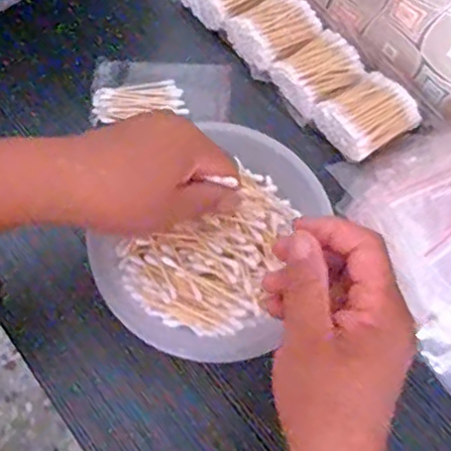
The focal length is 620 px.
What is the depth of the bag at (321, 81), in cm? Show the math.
Opposite edges: (283, 99), (355, 48)
Actual size ≈ 7.8 cm
Size in pixels = sqrt((355 - 283)^2 + (99 - 48)^2) = 88 px
Distance = focal length * actual size / size in pixels = 620 * 7.8 / 88 = 55.0 cm
